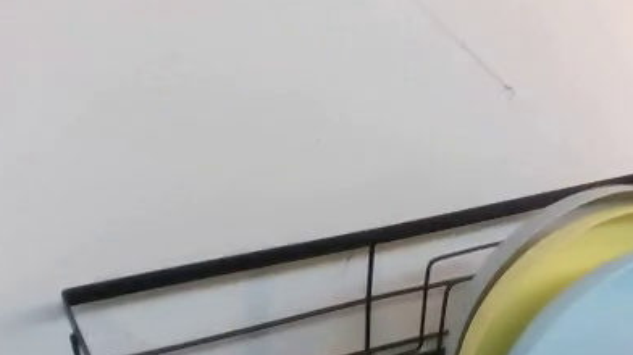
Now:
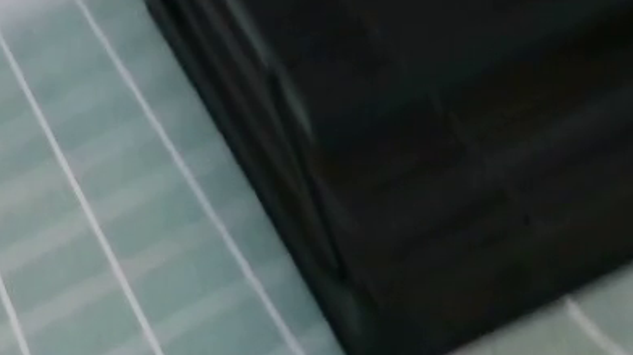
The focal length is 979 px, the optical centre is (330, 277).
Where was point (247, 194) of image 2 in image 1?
out of view
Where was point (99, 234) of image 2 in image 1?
out of view
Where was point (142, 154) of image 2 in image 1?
out of view
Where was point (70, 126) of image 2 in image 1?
out of view
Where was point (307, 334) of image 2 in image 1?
out of view
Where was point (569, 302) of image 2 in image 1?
out of view
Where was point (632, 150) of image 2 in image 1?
out of view
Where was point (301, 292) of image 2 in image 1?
out of view
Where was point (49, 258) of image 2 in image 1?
out of view
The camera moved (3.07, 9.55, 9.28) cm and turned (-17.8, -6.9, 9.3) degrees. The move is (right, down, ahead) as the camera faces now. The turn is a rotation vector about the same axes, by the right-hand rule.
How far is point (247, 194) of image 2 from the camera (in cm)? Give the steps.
Same point in image 1: out of view, so can't triangulate
Estimated depth ≈ 44.6 cm
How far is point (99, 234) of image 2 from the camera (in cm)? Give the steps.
Same point in image 1: out of view, so can't triangulate
Estimated depth ≈ 44.8 cm
